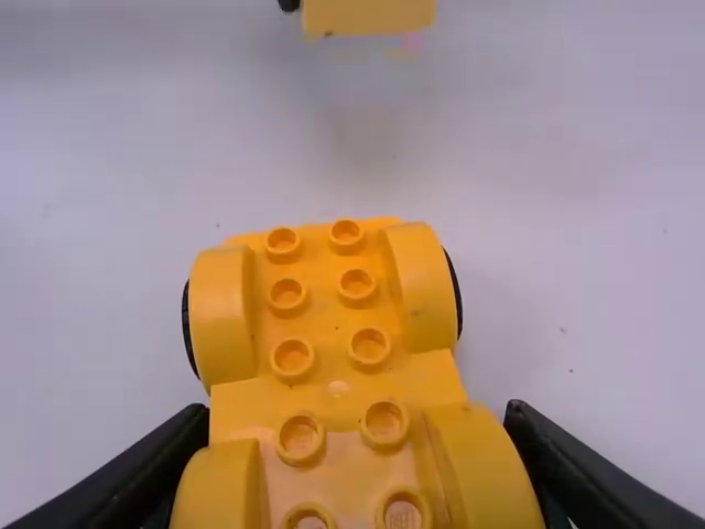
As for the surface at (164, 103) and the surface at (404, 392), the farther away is the surface at (164, 103).
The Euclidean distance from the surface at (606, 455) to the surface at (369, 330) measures 0.062 m.
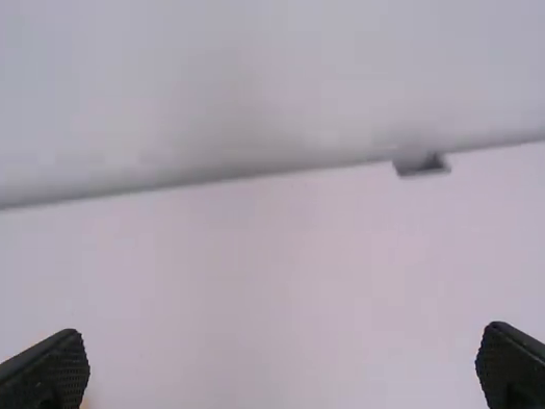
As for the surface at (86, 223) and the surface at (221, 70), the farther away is the surface at (86, 223).
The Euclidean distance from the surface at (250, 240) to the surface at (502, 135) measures 0.359 m.
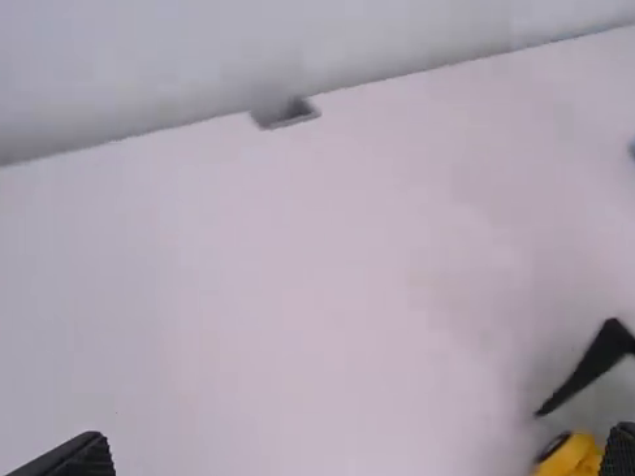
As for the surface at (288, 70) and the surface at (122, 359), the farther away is the surface at (288, 70).
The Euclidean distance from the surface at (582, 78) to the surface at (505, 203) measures 0.336 m.
